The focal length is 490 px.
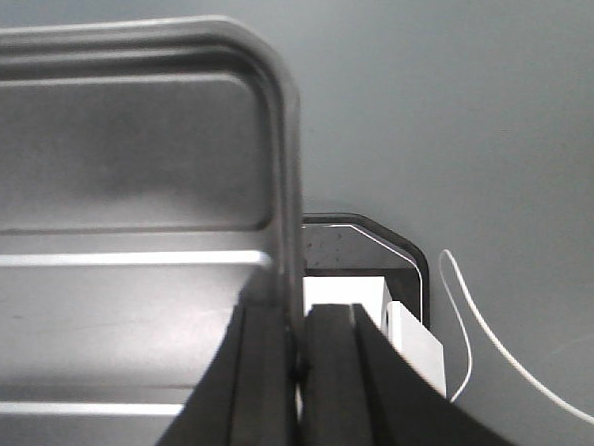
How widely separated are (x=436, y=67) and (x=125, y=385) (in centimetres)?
87.2

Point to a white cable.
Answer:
(500, 346)

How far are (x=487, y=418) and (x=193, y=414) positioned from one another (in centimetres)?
133.5

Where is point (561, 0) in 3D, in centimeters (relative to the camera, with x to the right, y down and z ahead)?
(49.2, -41.4, 91.5)

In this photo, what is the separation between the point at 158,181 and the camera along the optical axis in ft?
0.44

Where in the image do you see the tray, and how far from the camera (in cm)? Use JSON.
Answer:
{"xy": [124, 161], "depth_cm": 13.2}

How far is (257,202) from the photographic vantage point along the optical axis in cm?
13.7

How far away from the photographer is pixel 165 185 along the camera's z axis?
0.13 meters

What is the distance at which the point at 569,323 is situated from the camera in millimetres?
1179

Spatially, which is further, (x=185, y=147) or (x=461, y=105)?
(x=461, y=105)

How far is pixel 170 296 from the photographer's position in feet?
0.48

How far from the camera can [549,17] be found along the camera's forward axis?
91.2 centimetres

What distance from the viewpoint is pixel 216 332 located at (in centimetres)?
15.3

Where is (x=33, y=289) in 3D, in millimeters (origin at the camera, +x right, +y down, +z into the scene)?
(-78, 20, 147)

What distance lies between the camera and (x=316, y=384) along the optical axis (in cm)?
9.6

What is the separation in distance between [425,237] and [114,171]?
3.123 feet

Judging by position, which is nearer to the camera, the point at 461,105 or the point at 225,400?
the point at 225,400

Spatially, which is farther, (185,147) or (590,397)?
(590,397)

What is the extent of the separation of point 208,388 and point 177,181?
0.206 ft
